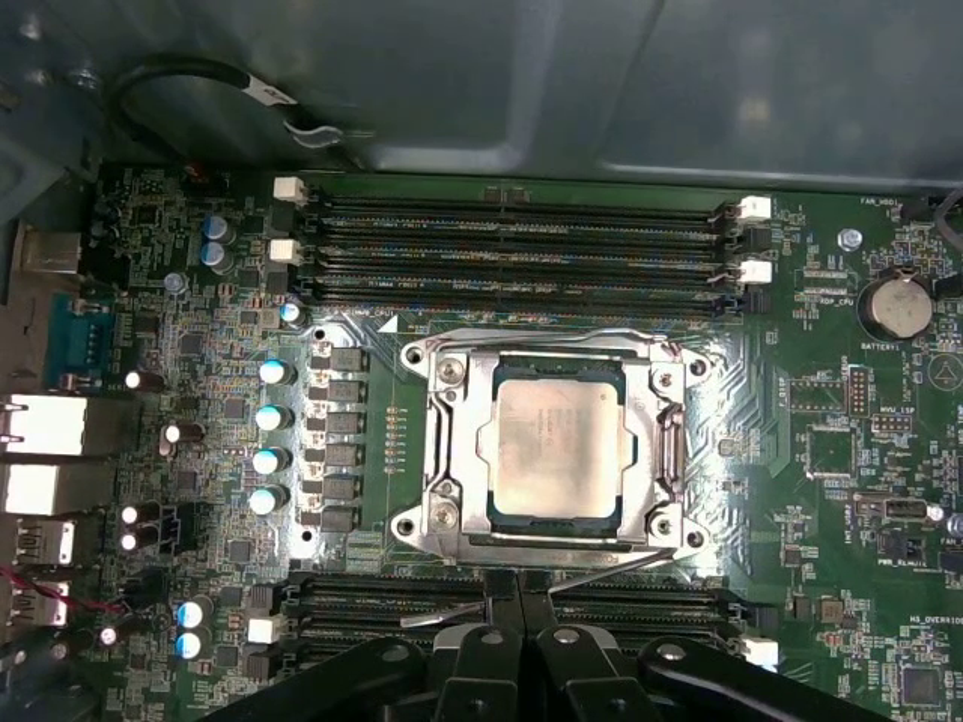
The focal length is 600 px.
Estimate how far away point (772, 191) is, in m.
0.204
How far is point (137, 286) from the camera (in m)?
0.200
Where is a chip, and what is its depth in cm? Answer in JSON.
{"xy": [238, 549], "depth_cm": 19.2}
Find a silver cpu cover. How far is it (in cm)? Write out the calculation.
Location: (552, 462)
Opposite edges: (427, 446), (684, 448)
Apparent size = sqrt((684 - 427)^2 + (448 - 446)^2) = 257 px
Real size ≈ 8.2 cm
Distance from the camera = focal length * real size / apparent size = 600 * 8.2 / 257 = 19.1 cm
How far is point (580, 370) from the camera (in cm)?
19.6
